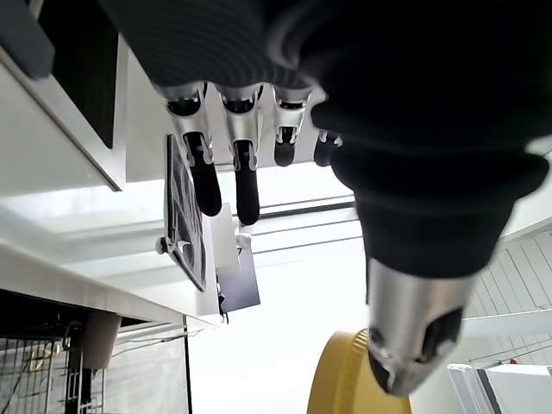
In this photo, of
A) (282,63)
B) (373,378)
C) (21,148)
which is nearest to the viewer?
(282,63)

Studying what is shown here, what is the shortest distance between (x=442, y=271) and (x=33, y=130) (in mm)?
150

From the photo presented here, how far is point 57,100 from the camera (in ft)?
0.405

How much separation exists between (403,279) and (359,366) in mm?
171

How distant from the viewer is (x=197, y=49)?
0.065 meters

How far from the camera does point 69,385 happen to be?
56.2 cm

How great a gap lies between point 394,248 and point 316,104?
38 millimetres

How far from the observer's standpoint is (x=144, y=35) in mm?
63

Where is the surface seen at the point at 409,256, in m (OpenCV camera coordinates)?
(0.031, 0.008, 0.064)

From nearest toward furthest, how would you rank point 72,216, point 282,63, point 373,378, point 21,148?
point 282,63, point 21,148, point 72,216, point 373,378

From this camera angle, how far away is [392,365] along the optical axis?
0.076 metres

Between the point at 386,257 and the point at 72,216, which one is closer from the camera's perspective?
the point at 386,257

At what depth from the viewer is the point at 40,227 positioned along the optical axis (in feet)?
0.365

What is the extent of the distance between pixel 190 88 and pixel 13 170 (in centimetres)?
6.9

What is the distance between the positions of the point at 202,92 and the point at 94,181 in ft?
0.292

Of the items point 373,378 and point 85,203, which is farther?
point 373,378

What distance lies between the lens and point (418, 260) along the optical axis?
0.064 m

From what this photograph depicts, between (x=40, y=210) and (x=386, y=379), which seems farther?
(x=40, y=210)

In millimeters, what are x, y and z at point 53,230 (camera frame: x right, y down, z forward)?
(-100, 4, 120)

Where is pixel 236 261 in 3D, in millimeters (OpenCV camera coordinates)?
(-180, 163, 1105)

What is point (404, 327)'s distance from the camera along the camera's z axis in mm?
74

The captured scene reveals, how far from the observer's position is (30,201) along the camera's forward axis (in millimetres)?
105

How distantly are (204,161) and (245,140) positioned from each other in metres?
0.027
